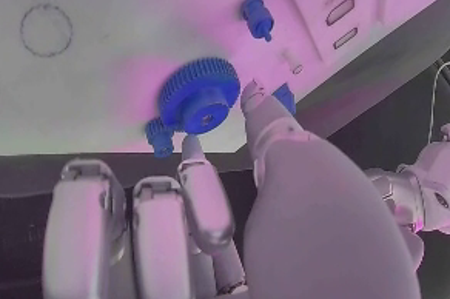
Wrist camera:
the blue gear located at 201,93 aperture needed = 5.7 cm
